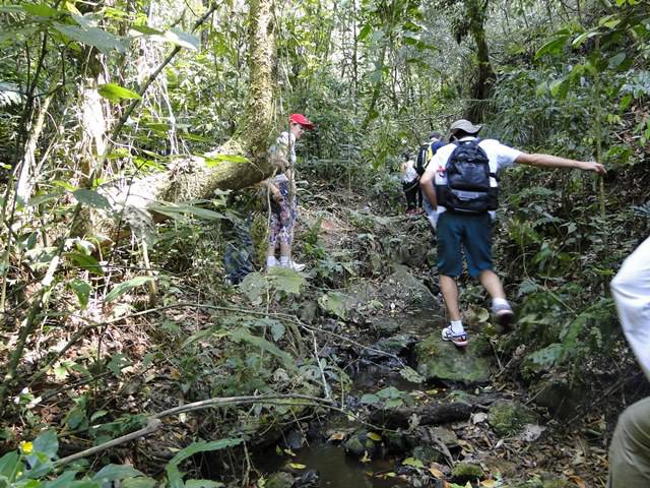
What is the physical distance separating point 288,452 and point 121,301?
161 cm

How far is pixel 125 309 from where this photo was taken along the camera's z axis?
3.59m

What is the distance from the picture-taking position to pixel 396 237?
8062 mm

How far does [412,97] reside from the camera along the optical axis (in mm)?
12484

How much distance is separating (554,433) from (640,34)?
2.47m

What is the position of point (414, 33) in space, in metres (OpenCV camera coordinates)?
(0.48, -1.13, 2.74)

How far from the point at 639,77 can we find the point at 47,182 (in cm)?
464

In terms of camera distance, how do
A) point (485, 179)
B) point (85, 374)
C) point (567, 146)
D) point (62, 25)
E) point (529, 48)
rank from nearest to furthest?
point (62, 25)
point (85, 374)
point (485, 179)
point (567, 146)
point (529, 48)

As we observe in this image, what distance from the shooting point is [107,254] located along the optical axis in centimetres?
373

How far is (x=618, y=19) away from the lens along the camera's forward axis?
258 centimetres

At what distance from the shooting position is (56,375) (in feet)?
10.1

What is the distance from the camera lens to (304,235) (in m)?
7.05

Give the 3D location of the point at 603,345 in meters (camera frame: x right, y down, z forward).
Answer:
(1.66, 0.60, 3.05)

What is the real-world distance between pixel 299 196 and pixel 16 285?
5.51 m

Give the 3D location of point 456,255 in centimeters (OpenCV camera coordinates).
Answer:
(115, 10, 450)

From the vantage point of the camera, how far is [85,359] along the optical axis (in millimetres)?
3258

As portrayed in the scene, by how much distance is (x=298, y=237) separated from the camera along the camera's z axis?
7.02 m

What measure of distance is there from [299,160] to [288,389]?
242 inches

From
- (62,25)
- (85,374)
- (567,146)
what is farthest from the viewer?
(567,146)

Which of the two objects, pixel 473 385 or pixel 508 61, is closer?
pixel 473 385

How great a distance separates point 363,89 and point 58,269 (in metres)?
6.71

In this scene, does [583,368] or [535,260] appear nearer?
[583,368]

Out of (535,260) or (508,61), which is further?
(508,61)
